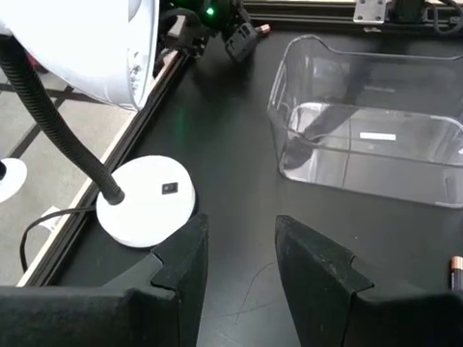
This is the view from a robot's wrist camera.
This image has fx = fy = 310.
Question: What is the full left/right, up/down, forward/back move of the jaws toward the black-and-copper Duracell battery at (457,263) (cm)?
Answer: Right by 24.2 cm, then down by 13.9 cm, then forward by 17.6 cm.

